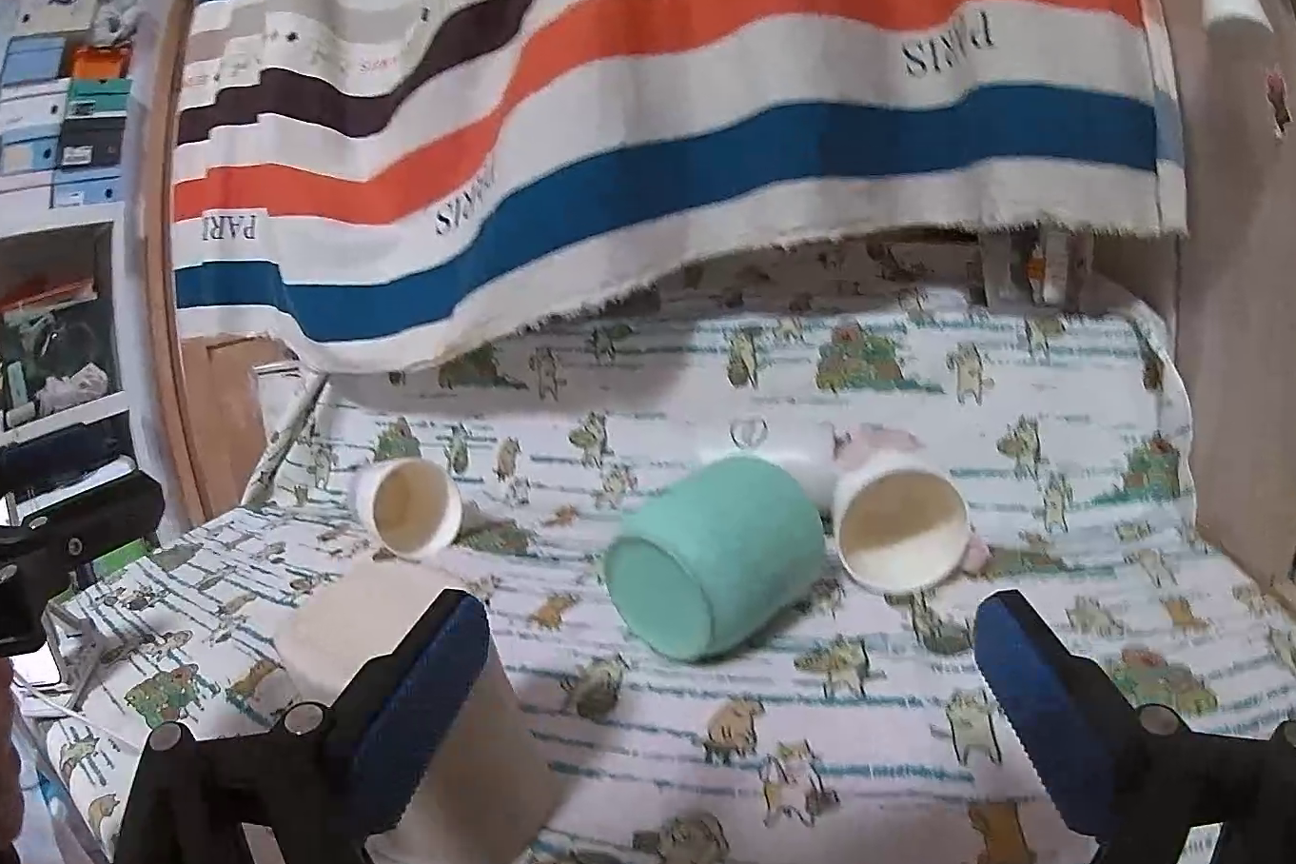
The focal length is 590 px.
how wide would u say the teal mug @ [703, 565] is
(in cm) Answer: 11.6 cm
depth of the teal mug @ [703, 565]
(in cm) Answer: 25.2 cm
